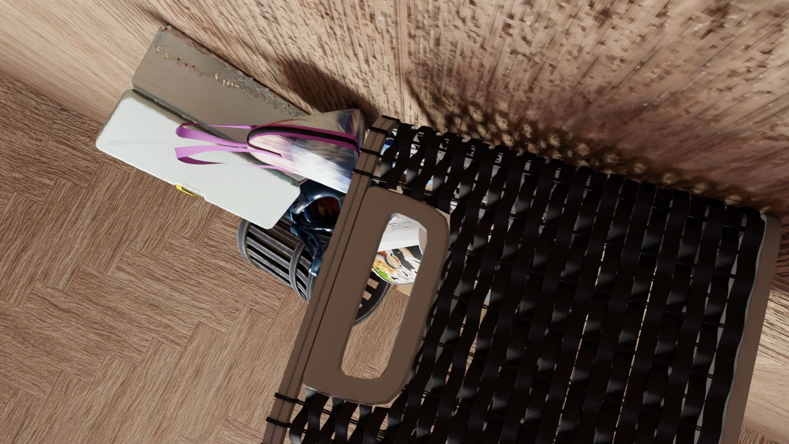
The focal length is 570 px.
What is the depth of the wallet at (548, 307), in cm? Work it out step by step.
Edges: (517, 307), (588, 304)
True size ≈ 10.8 cm
Size in pixels = √((588 − 517)² + (307 − 304)²) = 71 px
Distance from the camera = focal length × true size ÷ size in pixels = 570 × 10.8 ÷ 71 = 86.7 cm
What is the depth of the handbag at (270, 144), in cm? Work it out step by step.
Edges: (177, 127), (357, 160)
True size ≈ 16.8 cm
Size in pixels = √((357 − 177)² + (160 − 127)²) = 183 px
Distance from the camera = focal length × true size ÷ size in pixels = 570 × 16.8 ÷ 183 = 52.3 cm
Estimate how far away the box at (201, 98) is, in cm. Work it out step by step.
Edges: (123, 93), (299, 194)
True size ≈ 20.4 cm
Size in pixels = √((299 − 123)² + (194 − 93)²) = 203 px
Distance from the camera = focal length × true size ÷ size in pixels = 570 × 20.4 ÷ 203 = 57.3 cm
